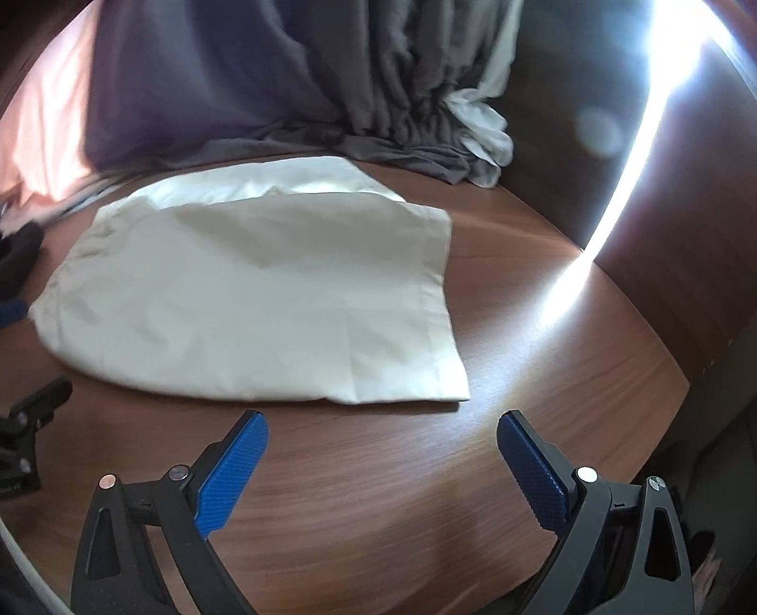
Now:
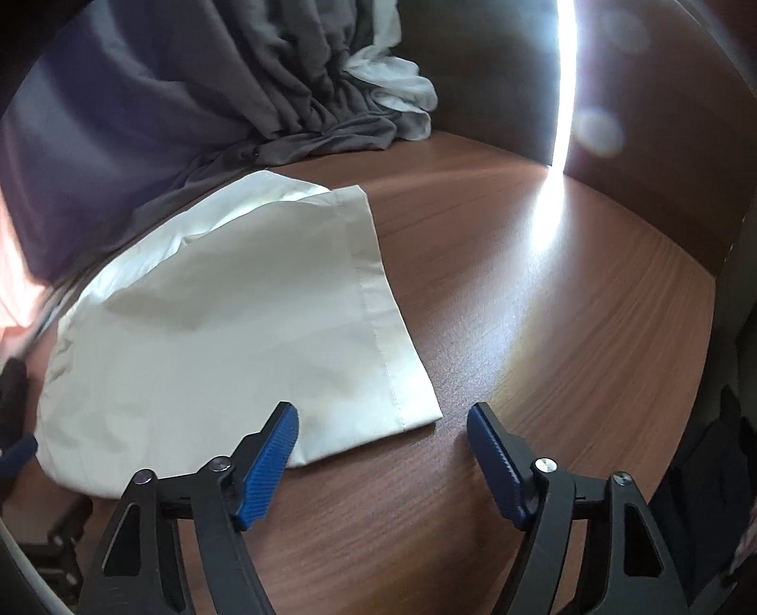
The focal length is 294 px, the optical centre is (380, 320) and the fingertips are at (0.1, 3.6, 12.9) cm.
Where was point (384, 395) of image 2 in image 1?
[430, 370]
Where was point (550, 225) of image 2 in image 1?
[570, 297]
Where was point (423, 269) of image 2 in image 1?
[469, 294]
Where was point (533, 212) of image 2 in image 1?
[560, 282]
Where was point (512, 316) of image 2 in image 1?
[527, 351]
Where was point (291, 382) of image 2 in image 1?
[347, 340]
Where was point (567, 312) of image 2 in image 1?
[566, 363]
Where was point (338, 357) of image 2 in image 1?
[395, 333]
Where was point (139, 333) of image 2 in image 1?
[209, 249]
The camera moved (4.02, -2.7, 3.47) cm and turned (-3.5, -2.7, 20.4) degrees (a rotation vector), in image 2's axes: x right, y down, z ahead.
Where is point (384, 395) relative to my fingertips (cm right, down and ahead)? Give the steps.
In image 1: (430, 370)
Lens distortion: small
Corrected for the turn = (430, 370) rotated by (3.5, 2.7, -20.4) degrees = (455, 329)
Disparity in x = 455 - 384 = 71 px
Pixels from centre = 455 - 380 = 75 px
Depth = (focal length * move right - pixels from centre * move ahead) / disparity = (294 * 4.02 - 75 * 3.47) / 71 = (1181.88 - 260.25) / 71 = 921.63 / 71 = 13.0 cm
Right of the camera = (x - centre x) * depth / focal length = (384 - 380) * 13.0 / 294 = 0.2 cm
Down from the camera = (y - centre y) * depth / focal length = (395 - 320) * 13.0 / 294 = 3.3 cm
From the fingertips = (right, down, depth) - fingertips = (0.2, 3.3, 13.0) - (0.1, 3.6, 12.9) = (0.1, -0.3, 0.1) cm
If I closed now, would that point be between the fingertips? yes
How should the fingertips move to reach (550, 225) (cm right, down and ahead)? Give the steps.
In image 1: (570, 297)
Lens distortion: too large to triangulate
Depth: about 20.2 cm
Right of the camera: about 14.0 cm
Down from the camera: about -7.8 cm
From the fingertips = (right, down, depth) - fingertips = (14.0, -7.8, 20.2) - (0.1, 3.6, 12.9) = (13.9, -11.4, 7.3) cm
If I closed now, would that point be between the fingertips? no
